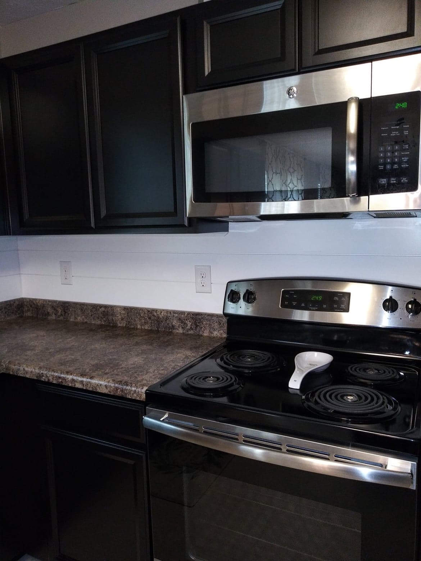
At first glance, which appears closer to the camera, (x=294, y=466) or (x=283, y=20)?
(x=294, y=466)

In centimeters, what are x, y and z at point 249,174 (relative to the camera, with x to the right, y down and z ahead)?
(12, -33, 137)

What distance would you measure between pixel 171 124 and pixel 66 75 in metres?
0.54

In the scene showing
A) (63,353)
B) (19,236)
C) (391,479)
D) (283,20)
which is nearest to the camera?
(391,479)

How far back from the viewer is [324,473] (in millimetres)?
1011

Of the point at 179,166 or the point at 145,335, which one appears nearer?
the point at 179,166

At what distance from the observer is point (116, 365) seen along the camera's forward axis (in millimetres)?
1464

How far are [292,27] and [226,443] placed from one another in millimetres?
1187

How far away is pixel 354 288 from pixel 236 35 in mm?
904

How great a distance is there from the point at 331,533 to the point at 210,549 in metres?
0.37

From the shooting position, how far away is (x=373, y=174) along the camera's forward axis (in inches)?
46.9

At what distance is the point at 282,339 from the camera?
1.62 meters

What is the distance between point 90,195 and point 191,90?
570 mm

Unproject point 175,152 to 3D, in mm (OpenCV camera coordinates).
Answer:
(-123, -445, 1525)

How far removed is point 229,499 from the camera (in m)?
1.17

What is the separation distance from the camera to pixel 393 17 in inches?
45.9

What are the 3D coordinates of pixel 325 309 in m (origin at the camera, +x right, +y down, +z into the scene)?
(0.40, 0.10, 1.54)

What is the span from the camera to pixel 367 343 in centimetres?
149

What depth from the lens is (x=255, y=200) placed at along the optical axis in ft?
4.46

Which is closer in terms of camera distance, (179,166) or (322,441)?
(322,441)

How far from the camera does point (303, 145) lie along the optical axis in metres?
1.28

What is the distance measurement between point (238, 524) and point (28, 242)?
1743mm

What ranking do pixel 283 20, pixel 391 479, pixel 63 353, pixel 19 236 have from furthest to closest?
pixel 19 236
pixel 63 353
pixel 283 20
pixel 391 479
